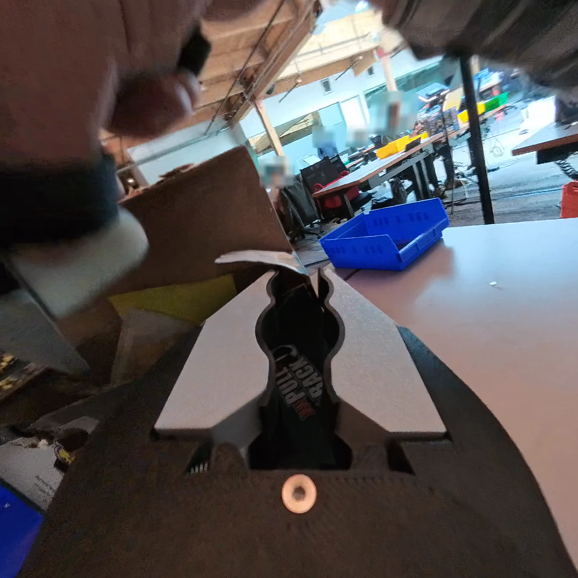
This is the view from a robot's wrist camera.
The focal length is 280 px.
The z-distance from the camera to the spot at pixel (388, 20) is 104 mm.
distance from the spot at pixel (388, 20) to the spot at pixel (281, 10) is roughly 6396 mm
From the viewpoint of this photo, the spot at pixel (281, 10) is 4748 mm away.
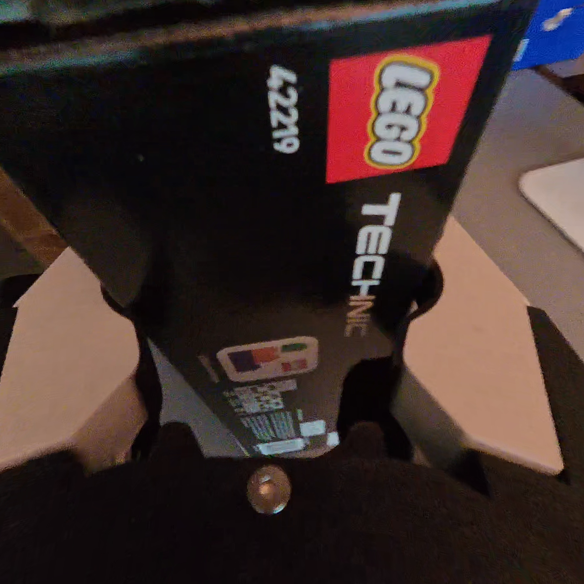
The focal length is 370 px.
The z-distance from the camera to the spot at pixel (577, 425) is 68 mm.
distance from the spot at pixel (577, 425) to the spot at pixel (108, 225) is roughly 85 mm
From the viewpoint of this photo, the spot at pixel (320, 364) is 116 mm away.
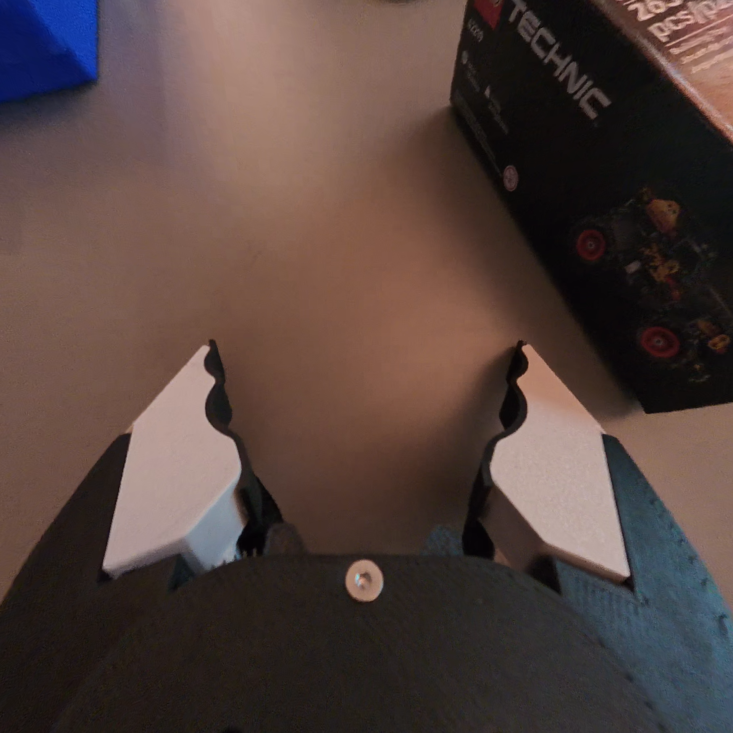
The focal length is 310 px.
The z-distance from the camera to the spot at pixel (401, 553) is 127 mm.
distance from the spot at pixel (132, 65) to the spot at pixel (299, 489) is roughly 294 mm
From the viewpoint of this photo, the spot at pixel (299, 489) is 136 mm away.
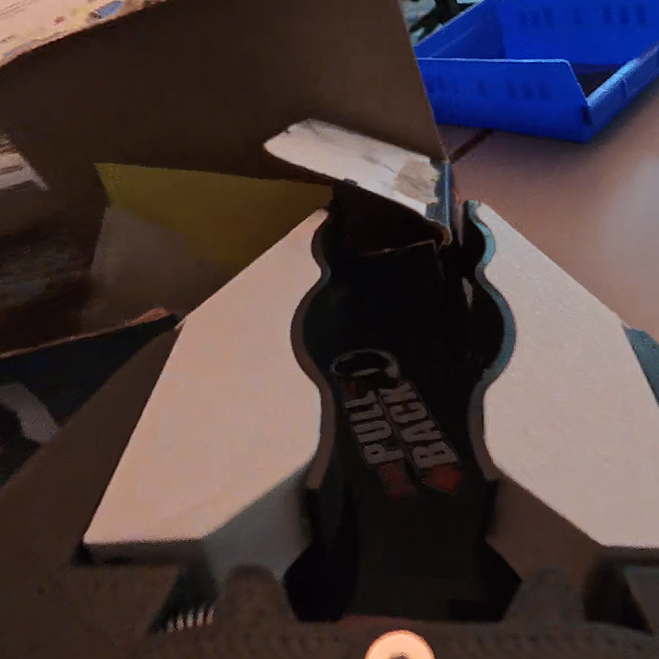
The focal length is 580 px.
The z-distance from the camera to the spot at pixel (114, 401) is 86 mm.
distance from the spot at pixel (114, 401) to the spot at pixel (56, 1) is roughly 501 mm
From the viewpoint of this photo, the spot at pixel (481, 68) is 624 mm away.
